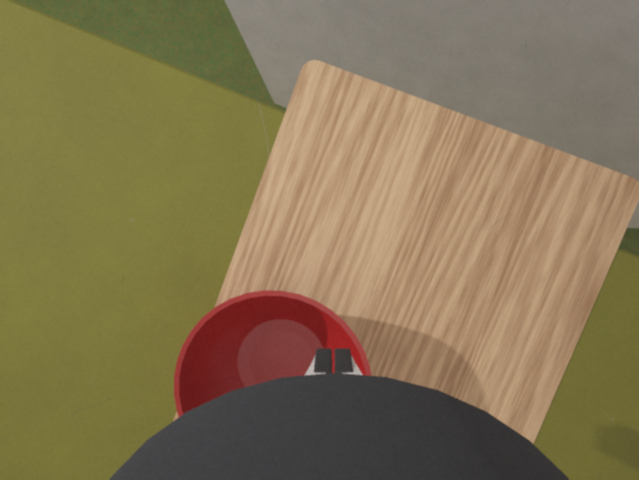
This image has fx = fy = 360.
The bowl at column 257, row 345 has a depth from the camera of 235 mm.
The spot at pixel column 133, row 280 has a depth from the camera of 240 mm.
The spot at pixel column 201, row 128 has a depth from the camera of 234 mm.
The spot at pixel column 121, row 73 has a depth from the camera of 234 mm.
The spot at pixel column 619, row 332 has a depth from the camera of 231 mm.
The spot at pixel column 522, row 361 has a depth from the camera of 234 mm.
